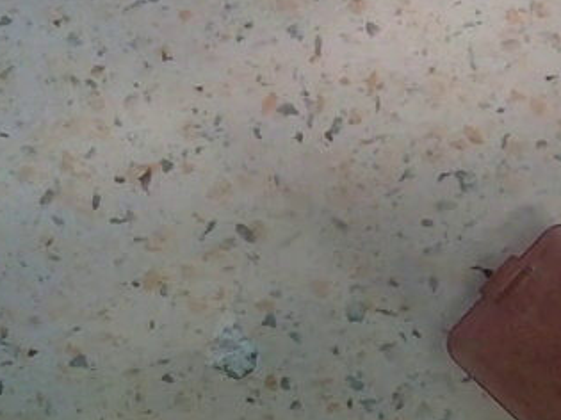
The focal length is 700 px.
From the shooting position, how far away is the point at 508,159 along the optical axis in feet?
0.37

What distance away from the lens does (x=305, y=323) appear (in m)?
0.11

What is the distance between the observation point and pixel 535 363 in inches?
4.05

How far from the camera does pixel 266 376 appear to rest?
0.371 ft

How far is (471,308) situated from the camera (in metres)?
0.11

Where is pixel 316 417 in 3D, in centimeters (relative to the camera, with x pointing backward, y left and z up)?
(-11.3, -0.6, -3.4)

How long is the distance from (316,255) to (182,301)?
2.3cm

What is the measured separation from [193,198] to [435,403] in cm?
5.2

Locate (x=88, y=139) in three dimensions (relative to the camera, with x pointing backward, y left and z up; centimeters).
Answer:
(-11.6, 3.2, 1.2)

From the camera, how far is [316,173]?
4.49 inches

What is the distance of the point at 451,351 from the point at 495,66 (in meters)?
0.05

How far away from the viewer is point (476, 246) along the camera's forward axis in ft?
0.37

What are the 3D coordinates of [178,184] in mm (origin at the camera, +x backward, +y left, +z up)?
(-115, 17, 4)

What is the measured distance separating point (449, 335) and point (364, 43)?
0.05 meters

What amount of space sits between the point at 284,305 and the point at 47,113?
0.05 metres

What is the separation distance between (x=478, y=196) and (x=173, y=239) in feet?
0.17

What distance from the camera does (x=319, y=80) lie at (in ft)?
0.38

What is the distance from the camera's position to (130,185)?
11.5 cm
